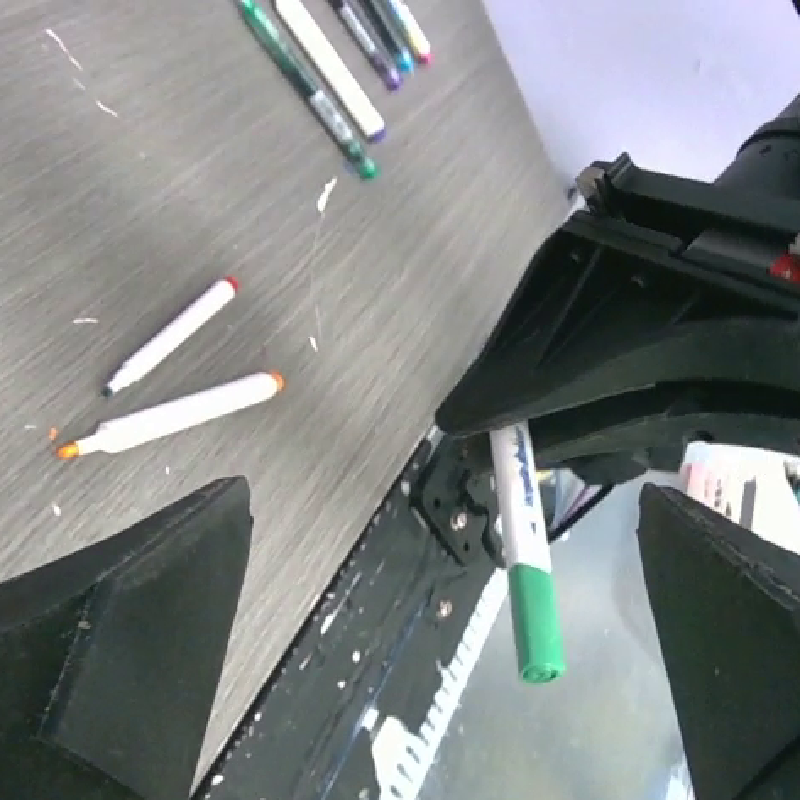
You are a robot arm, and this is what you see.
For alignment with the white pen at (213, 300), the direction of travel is left.
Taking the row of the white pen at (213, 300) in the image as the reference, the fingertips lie below it.
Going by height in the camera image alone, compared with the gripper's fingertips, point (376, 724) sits lower.
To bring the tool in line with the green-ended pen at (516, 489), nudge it right.
